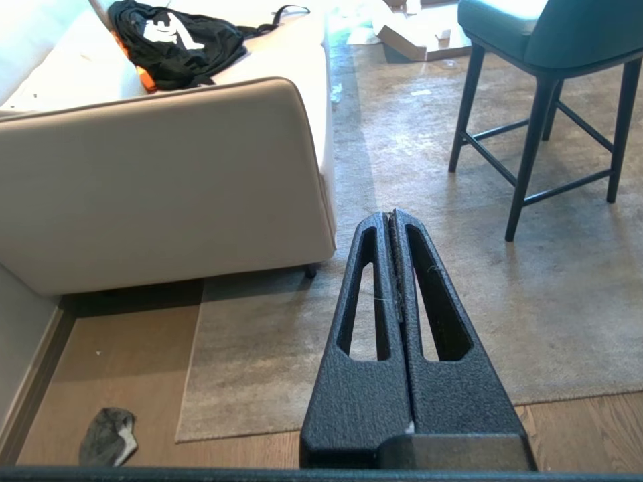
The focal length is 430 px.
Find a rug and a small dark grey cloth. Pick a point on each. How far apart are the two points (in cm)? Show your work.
Rug: pixel (625, 302), depth ~ 115.5 cm
Small dark grey cloth: pixel (107, 446), depth ~ 104.3 cm
Difference across the image ~ 136.8 cm
Depth difference = 115.5 - 104.3 = 11.2 cm
Distance = sqrt(difference across the image**2 + depth difference**2) = sqrt(136.8**2 + 11.2**2) = 137.3 cm
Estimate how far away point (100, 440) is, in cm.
105.5
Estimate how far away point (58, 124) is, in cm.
81.4
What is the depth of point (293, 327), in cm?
121.8
